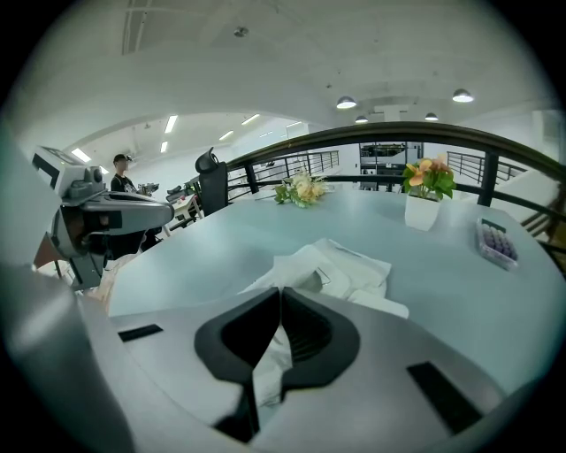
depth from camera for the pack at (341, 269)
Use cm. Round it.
13
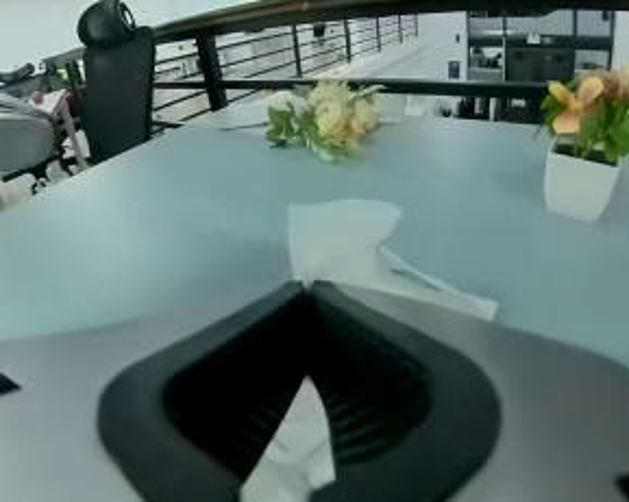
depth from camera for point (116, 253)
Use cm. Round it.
34
